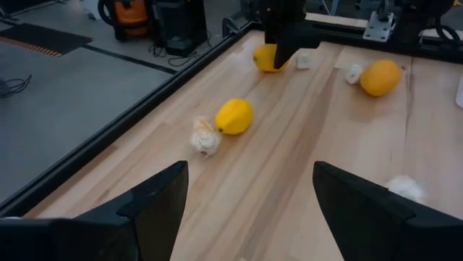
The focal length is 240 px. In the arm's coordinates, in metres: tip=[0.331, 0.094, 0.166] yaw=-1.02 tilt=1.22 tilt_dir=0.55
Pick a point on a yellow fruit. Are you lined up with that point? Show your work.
Yellow fruit: pixel (234, 118)
Spot straight below the gripper: below the image
Gap right in the image ≈ -0.012 m
Gap up in the image ≈ 0.195 m
Image right, in the arm's axes = (cos(yaw), sin(yaw)) = (cos(-1.02), sin(-1.02)) = (0.523, -0.852)
Image up, in the arm's axes = (-sin(yaw), cos(yaw)) = (0.852, 0.523)
Move = gap right × image right + gap up × image up = -0.012 × (0.523, -0.852) + 0.195 × (0.852, 0.523) = (0.160, 0.112) m
Goal = tip + move = (0.331, 0.094) + (0.160, 0.112) = (0.491, 0.206) m
Length of the move = √(0.160² + 0.112²) = 0.195 m
Lined up (within 0.02 m)? 0.195 ≥ 0.02, so no
